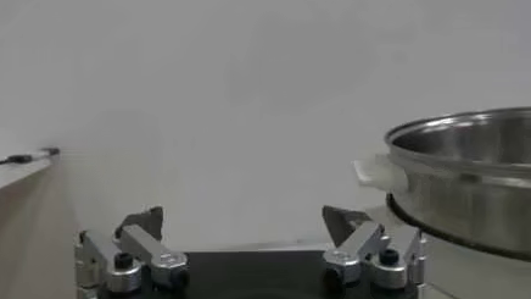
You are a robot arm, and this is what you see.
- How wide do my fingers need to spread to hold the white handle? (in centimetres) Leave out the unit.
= 4.3
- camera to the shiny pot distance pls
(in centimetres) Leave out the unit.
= 29.9
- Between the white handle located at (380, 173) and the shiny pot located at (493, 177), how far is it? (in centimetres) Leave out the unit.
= 11.5
